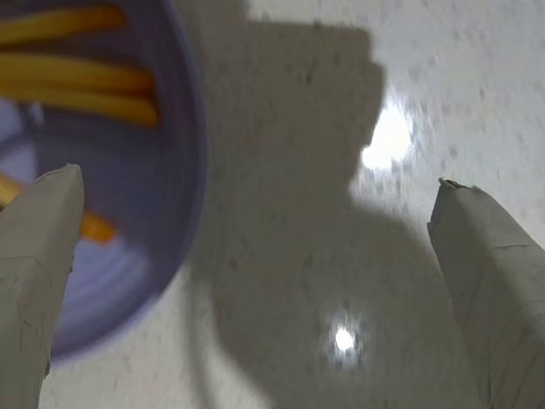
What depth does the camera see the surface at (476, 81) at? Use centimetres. 20.3
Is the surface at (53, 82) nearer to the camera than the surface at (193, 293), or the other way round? surface at (53, 82)
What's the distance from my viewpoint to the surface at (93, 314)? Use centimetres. 21.7
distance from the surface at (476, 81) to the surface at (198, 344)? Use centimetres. 15.5
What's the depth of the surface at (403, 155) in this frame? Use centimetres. 21.2
